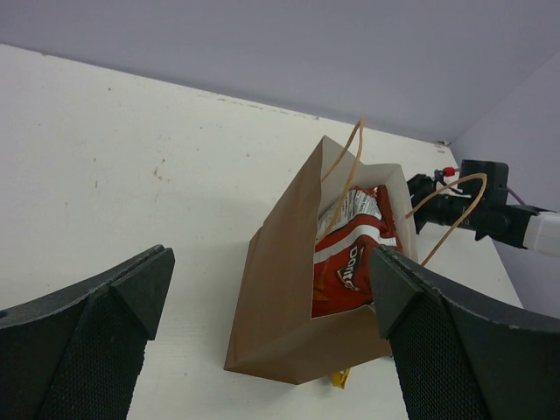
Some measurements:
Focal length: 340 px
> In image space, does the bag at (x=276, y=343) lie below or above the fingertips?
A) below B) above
A
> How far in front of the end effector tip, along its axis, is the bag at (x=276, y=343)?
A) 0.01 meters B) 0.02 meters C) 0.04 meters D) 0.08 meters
C
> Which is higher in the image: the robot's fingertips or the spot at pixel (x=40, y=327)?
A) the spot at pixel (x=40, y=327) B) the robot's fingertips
B
